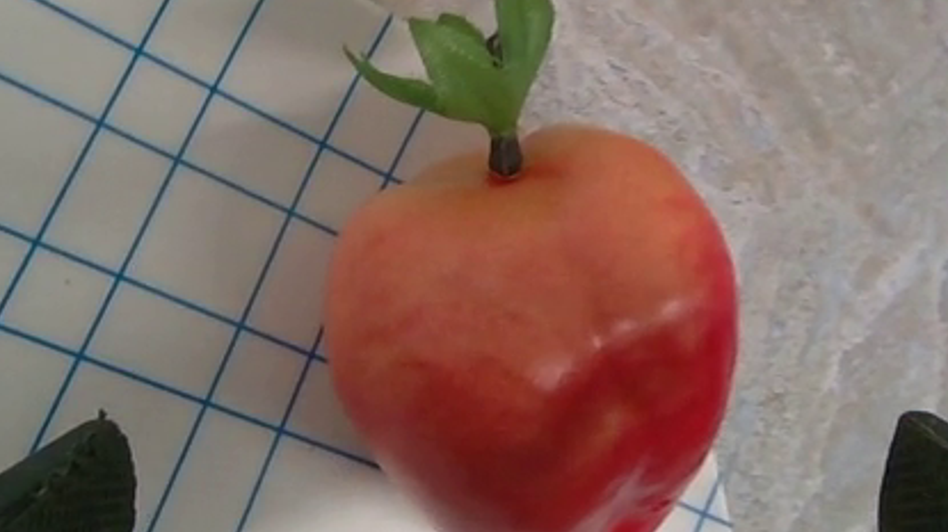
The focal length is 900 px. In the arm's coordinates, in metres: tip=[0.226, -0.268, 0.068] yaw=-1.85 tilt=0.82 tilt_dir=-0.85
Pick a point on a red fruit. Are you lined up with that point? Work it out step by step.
Red fruit: at (531, 300)
Spot straight below the gripper: (434, 445)
Gap right in the picture: about 0.010 m
Gap up in the picture: about 0.017 m
Picture right, in the arm's axes = (cos(yaw), sin(yaw)) = (cos(-1.85), sin(-1.85)) = (-0.276, -0.961)
Picture up, in the arm's axes = (-sin(yaw), cos(yaw)) = (0.961, -0.276)
Move = gap right * picture right + gap up * picture up = 0.010 * (-0.276, -0.961) + 0.017 * (0.961, -0.276) = (0.014, -0.014) m
New position = tip + move = (0.226, -0.268) + (0.014, -0.014) = (0.240, -0.282) m
Distance to move = sqrt(0.014^2 + (-0.014)^2) = 0.01980 m
Lined up (within 0.02 m)? 0.01980 < 0.02, so yes
